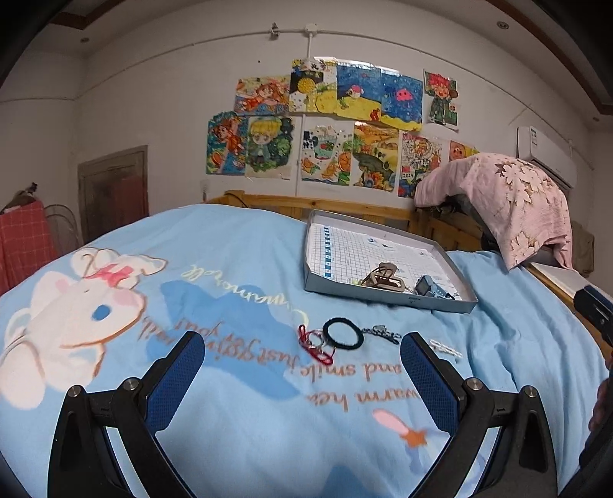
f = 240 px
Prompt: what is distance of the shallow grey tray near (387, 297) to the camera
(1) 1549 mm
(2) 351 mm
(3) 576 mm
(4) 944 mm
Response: 2

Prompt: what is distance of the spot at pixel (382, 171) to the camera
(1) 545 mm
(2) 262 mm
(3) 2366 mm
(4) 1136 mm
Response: 4

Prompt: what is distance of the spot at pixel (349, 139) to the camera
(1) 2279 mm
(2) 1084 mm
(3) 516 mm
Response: 2

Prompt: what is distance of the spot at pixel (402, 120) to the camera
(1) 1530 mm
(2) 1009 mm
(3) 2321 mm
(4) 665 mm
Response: 2

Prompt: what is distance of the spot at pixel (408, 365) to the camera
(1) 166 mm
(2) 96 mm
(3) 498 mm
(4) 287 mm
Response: 2

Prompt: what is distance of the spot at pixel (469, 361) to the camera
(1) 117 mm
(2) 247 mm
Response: 2

